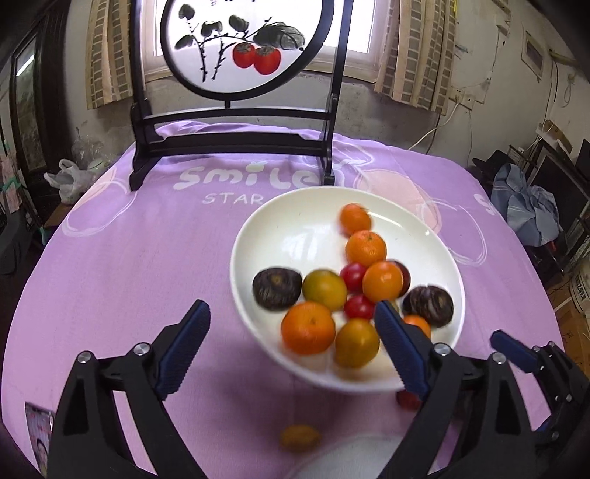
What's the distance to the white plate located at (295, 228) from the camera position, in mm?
273
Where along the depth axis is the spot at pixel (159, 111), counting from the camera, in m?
0.810
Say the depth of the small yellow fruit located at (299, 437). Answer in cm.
11.6
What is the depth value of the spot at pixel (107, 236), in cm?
24.0
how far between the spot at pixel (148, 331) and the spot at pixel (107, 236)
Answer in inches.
6.5
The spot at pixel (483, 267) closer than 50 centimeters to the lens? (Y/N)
Y
